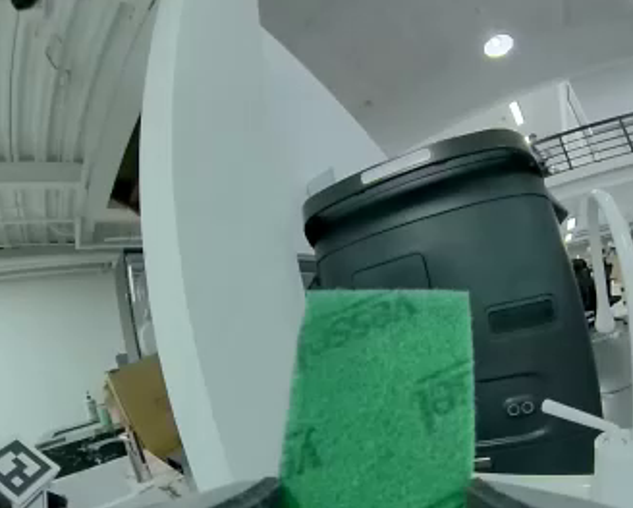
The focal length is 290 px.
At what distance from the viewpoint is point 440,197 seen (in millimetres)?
507

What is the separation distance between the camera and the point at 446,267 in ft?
1.57

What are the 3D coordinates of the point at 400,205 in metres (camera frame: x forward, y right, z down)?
(0.544, 0.154, -0.095)

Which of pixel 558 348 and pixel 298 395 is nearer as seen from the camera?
pixel 298 395

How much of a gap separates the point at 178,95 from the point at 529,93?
5449 millimetres

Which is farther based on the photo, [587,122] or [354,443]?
[587,122]

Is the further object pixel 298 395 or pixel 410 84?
pixel 410 84

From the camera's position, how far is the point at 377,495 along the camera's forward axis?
67 millimetres

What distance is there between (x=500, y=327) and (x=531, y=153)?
1.023 feet

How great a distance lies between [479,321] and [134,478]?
3.300 ft

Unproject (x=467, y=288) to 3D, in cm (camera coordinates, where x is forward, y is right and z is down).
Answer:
(45.2, 25.6, 4.9)

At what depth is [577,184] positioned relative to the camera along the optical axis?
146.17 inches

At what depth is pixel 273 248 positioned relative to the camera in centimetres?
57.8

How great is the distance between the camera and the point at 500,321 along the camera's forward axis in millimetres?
412

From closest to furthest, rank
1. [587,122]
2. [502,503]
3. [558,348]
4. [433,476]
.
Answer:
[502,503]
[433,476]
[558,348]
[587,122]

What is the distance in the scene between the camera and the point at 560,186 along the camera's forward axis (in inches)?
152.39

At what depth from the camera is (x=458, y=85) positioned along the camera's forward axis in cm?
410.4

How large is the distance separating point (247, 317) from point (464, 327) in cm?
43.5

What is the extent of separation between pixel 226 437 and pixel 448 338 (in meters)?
0.41

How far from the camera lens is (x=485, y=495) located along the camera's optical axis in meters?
0.05

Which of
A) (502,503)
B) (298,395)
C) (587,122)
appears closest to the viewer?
(502,503)

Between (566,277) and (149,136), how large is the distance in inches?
33.89

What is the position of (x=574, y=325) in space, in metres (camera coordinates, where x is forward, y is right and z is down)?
(0.364, 0.431, 0.094)
